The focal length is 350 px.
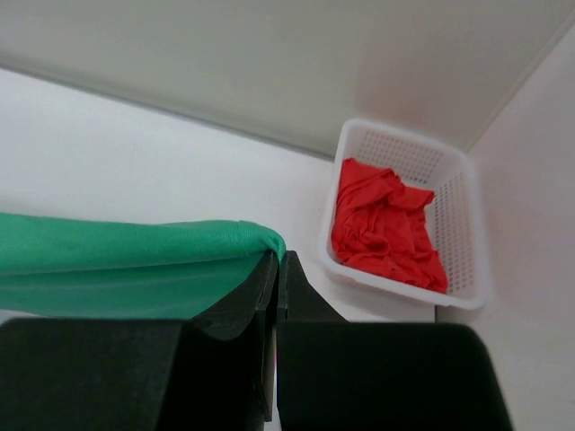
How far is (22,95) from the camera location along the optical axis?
719 mm

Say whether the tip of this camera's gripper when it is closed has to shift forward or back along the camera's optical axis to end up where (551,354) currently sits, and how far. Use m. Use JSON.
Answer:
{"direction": "forward", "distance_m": 0.249}

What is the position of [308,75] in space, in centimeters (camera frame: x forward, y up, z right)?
(65.9, 25.7, 2.5)

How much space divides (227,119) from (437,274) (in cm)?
53.3

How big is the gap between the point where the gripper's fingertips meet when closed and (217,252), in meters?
0.035

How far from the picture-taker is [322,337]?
0.033m

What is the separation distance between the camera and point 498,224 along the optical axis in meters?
0.559

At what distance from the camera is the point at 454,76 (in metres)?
0.604

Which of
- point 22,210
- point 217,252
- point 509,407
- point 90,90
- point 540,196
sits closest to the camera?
point 217,252

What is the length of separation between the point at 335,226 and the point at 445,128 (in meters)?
0.318

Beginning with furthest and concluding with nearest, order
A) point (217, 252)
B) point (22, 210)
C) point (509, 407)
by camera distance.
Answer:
point (22, 210) → point (509, 407) → point (217, 252)

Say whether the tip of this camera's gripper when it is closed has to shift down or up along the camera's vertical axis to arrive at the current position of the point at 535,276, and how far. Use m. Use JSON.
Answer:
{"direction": "down", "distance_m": 0.063}

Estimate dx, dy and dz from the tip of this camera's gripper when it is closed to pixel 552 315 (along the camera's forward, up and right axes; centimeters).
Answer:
(26.1, -10.2, 30.9)

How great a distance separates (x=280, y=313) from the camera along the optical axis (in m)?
0.082

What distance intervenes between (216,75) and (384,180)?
15.21 inches

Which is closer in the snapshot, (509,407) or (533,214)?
(509,407)

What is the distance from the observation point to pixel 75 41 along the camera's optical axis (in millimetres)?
695

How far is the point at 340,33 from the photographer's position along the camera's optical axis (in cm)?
58.4

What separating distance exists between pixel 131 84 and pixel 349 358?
856mm

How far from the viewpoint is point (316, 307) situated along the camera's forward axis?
0.086 meters

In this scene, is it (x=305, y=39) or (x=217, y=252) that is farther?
(x=305, y=39)

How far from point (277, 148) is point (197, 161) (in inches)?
6.74

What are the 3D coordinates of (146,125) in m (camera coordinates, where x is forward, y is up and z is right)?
(0.731, 0.183, -0.309)

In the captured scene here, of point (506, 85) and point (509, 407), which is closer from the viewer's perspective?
point (509, 407)

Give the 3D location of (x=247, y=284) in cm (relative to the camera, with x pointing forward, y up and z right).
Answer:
(10.3, -2.1, -1.4)

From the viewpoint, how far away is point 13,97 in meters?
0.712

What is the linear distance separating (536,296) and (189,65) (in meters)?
0.696
